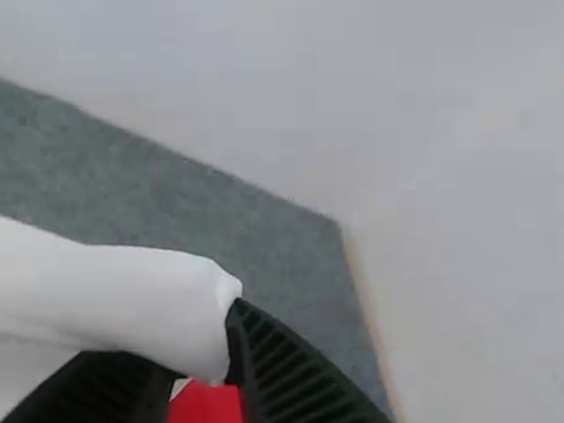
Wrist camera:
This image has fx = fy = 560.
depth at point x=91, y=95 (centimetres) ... 58.2
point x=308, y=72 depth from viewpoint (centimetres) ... 59.6
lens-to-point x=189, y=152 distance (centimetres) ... 65.8
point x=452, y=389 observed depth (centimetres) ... 59.9
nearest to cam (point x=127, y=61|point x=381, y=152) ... point x=127, y=61
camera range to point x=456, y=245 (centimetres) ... 64.9
